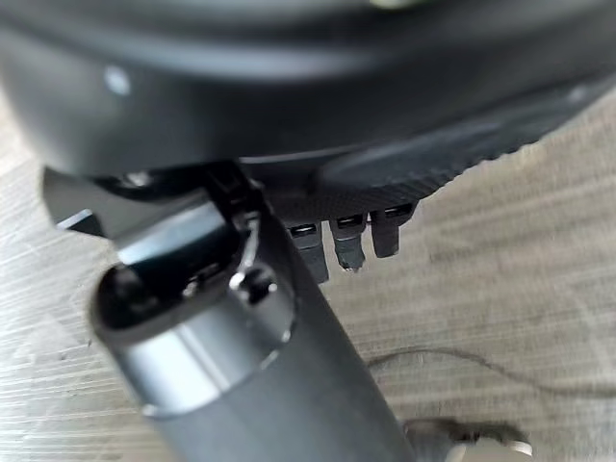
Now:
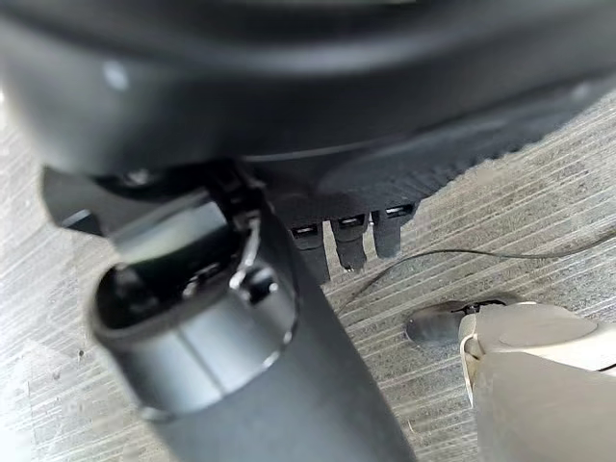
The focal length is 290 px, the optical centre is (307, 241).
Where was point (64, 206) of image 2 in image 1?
on the gripper
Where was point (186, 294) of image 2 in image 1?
on the gripper
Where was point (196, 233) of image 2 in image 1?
moved
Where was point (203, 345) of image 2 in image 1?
moved
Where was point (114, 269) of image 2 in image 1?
on the gripper
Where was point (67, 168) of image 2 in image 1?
on the gripper
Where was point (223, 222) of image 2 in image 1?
on the gripper
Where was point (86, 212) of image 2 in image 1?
on the gripper
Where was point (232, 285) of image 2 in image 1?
moved
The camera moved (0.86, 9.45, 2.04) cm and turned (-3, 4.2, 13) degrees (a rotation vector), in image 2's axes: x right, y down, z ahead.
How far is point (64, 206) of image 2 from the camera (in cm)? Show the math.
Same point in image 1: it moves with the camera, so can't triangulate
Depth by eye ≈ 5.5 cm
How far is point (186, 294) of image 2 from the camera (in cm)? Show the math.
Same point in image 1: it moves with the camera, so can't triangulate
Depth by eye ≈ 5.9 cm
